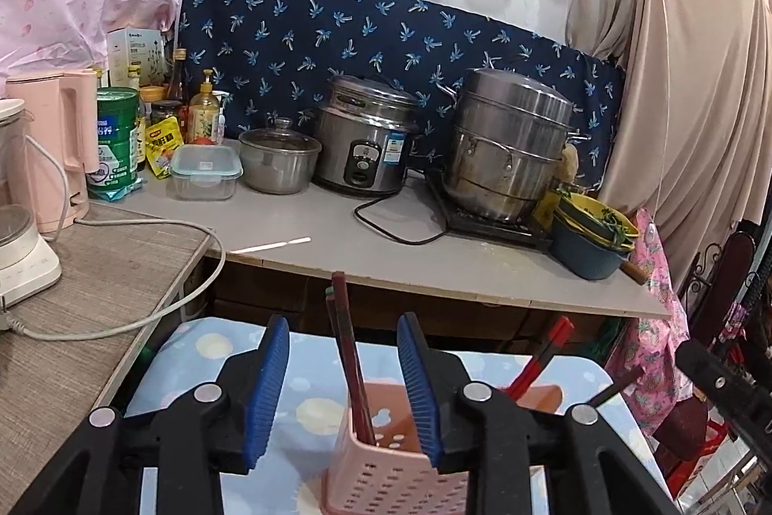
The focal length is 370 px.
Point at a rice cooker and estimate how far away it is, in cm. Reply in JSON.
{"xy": [365, 132], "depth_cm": 79.0}
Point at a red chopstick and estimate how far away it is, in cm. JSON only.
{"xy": [564, 328], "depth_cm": 23.9}
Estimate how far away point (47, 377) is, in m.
0.245
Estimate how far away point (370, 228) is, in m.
0.733
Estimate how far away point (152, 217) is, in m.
0.554
